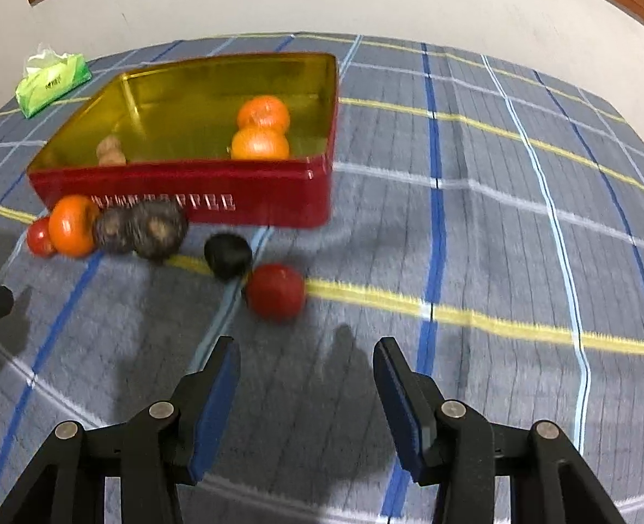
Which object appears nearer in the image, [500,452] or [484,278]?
[500,452]

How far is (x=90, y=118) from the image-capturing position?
0.803 ft

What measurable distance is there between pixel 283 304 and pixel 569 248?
209mm

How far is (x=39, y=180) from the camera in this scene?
0.580ft

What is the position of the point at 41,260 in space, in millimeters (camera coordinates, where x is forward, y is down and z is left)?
(187, 0, 210)

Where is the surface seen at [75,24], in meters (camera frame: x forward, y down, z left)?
(0.520, -0.617, 0.629)

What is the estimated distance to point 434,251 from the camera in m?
0.193

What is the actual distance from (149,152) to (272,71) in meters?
0.139

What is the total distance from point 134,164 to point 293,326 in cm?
13.0

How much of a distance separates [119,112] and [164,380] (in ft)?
0.981

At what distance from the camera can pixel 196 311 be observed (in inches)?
6.66

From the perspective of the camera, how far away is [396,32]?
1.757 ft

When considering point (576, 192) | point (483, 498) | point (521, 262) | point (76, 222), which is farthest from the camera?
point (576, 192)

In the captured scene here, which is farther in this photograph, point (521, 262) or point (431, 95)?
point (431, 95)

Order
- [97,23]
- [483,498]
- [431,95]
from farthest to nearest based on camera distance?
1. [97,23]
2. [431,95]
3. [483,498]

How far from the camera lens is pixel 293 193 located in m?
0.182

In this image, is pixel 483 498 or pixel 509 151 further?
pixel 509 151

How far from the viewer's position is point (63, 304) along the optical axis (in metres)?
0.167

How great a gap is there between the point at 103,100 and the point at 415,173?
0.307 metres

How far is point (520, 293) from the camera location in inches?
7.00

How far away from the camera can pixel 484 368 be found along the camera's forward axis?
15.1 centimetres

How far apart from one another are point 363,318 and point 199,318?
85 mm

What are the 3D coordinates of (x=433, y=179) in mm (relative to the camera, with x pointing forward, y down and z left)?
(235, -61, -83)
